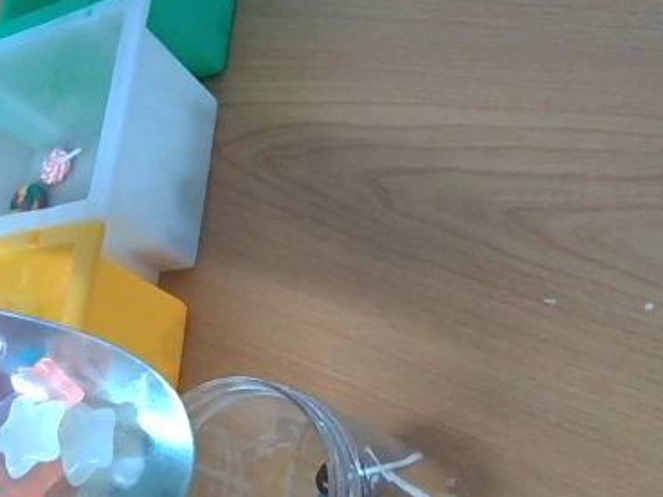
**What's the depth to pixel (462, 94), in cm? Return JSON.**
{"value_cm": 33.5}

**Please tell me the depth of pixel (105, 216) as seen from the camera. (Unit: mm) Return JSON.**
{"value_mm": 290}

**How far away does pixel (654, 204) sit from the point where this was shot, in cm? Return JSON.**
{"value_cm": 27.3}

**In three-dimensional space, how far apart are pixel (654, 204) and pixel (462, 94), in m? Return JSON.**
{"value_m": 0.104}

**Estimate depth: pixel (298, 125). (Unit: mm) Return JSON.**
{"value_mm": 371}

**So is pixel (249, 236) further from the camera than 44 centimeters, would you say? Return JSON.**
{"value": false}

